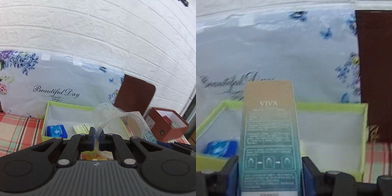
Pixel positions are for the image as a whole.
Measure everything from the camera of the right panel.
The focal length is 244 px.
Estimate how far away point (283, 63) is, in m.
0.421
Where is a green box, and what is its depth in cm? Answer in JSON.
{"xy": [363, 139], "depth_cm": 31.1}
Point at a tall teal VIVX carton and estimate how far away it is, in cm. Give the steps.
Position in the image: (270, 146)
Endpoints: (238, 154), (300, 154)
Span in pixels = 300 - 238 = 62 px
True span ~ 3.6 cm
Distance from the camera = focal length * true span / span in pixels = 244 * 3.6 / 62 = 14.2 cm
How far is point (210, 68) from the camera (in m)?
0.475
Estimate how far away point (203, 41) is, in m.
0.452
